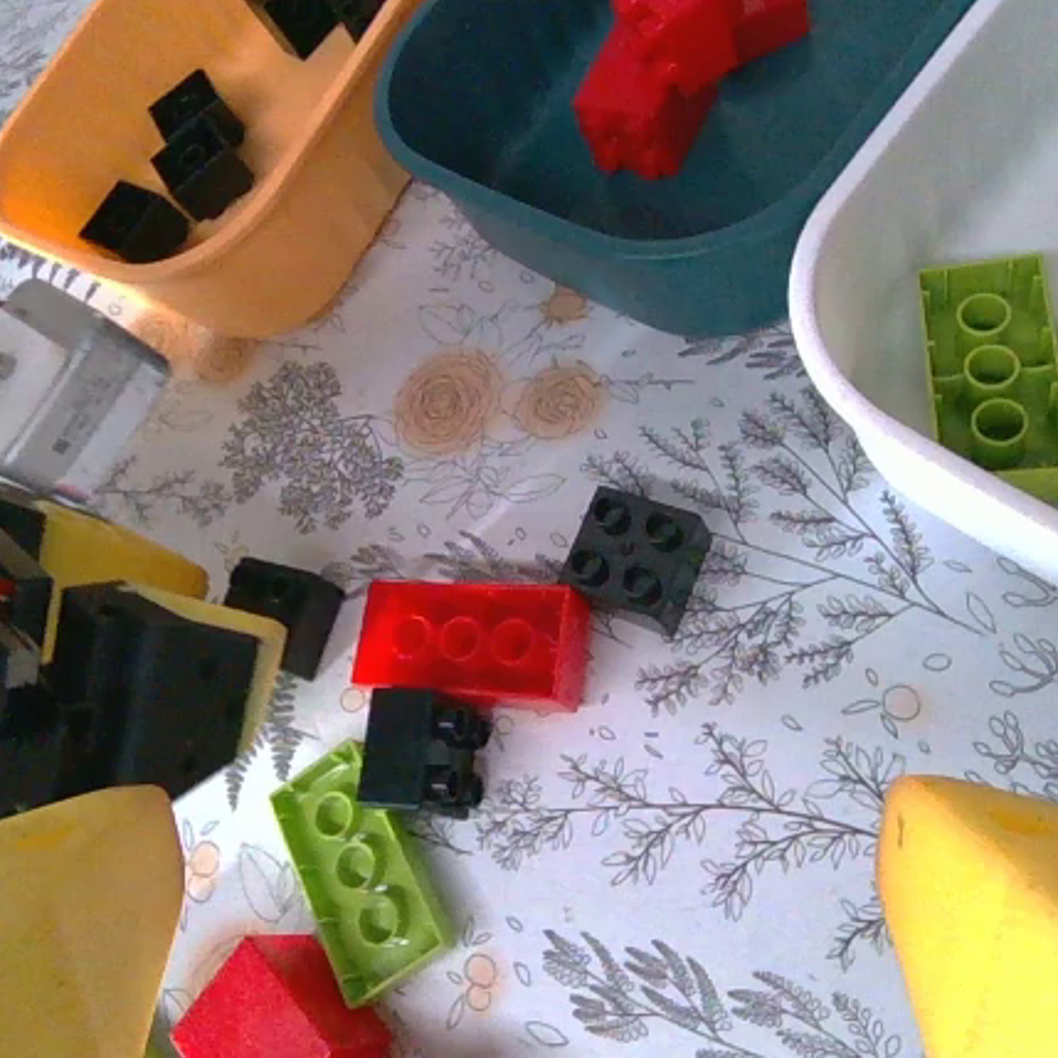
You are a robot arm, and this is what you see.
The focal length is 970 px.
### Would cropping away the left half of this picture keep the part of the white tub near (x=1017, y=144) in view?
yes

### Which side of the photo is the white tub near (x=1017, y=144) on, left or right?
right

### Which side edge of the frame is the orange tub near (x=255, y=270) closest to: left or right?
left

